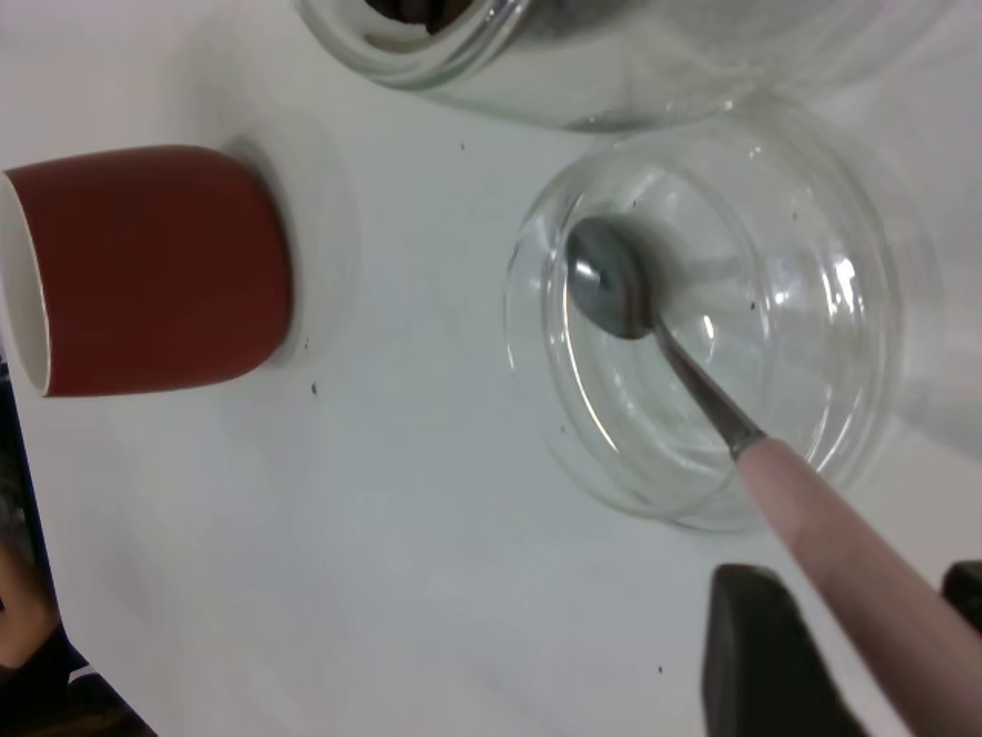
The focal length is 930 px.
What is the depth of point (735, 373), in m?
0.199
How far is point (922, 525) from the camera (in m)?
0.172
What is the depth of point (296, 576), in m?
0.415
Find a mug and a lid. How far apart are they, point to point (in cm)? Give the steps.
Mug: at (155, 269), depth: about 32.3 cm
Lid: at (860, 277), depth: about 17.2 cm
Gap in the image plane: about 18.2 cm
Depth gap = 32.3 - 17.2 = 15.1 cm
Straight-line distance = sqrt(gap in the image plane^2 + depth gap^2) = sqrt(18.2^2 + 15.1^2) = 23.6 cm
